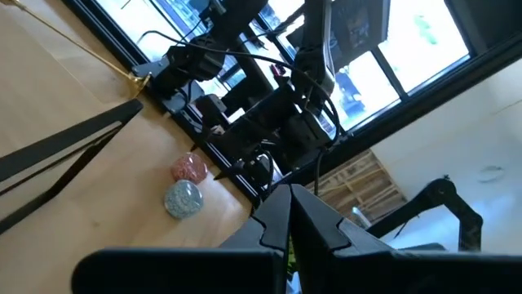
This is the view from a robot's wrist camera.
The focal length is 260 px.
Q: Which side of the gripper, from the camera's view, would a correct description put the thin black bar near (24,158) on, right or left?
A: left
Q: Towing the thin black bar and the blue-grey ball away from the lens together, is the thin black bar the trailing one?
A: yes
Q: Does the thin black bar fall short of being as far from the camera as the blue-grey ball?
A: yes
Q: If you guide a person facing the camera toward the thin black bar by clock directions, with 12 straight ahead, is it closer to 3 o'clock or 9 o'clock?
A: 3 o'clock
